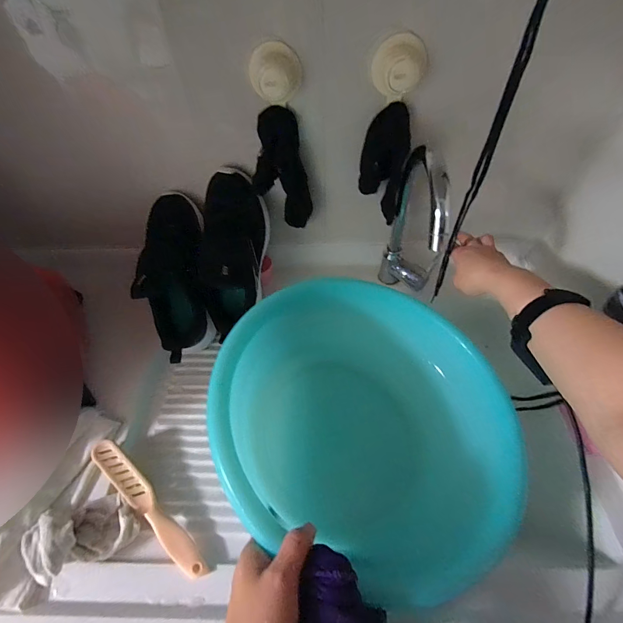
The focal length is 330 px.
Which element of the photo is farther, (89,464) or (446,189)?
(89,464)

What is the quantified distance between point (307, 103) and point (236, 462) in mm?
473

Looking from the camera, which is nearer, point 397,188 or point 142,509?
point 142,509

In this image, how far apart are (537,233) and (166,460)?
0.769 metres

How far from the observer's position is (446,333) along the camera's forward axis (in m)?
0.487

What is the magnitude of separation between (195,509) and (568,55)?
869 mm

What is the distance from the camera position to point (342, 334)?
0.527 m

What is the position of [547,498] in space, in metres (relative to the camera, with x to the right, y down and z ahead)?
(0.353, 0.279, 0.486)

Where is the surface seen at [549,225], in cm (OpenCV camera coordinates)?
(44.4, -16.0, 60.7)

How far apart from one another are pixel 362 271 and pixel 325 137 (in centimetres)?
27.2

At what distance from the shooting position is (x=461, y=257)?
1.599ft

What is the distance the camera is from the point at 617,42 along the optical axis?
1.442 feet

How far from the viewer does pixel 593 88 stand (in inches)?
19.01

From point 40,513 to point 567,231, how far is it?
91.4cm

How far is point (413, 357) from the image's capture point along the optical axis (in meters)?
0.523

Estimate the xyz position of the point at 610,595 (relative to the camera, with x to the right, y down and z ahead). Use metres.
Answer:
(0.349, 0.332, 0.380)

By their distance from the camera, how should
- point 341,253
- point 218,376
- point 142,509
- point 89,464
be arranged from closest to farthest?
1. point 218,376
2. point 142,509
3. point 89,464
4. point 341,253

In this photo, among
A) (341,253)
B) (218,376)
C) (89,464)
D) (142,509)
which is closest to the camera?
(218,376)

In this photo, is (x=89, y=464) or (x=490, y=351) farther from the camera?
(x=490, y=351)

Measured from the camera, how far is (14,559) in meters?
0.395

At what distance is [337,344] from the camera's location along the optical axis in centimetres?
53.2

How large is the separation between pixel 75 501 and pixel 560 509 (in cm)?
68.5

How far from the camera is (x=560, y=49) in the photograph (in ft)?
1.659
